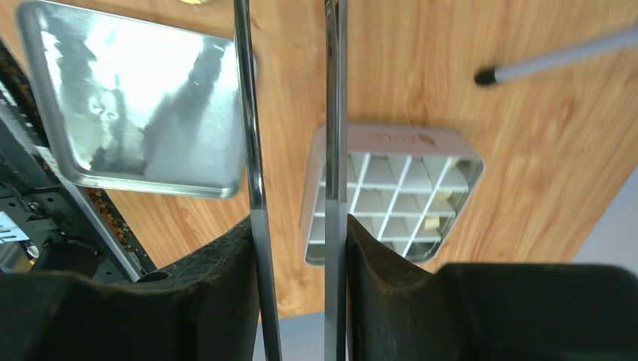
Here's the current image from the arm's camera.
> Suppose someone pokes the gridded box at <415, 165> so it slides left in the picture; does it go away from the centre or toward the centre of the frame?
toward the centre
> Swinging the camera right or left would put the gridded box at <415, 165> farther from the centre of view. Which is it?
left
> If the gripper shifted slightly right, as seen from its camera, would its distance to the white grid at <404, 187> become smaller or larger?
smaller
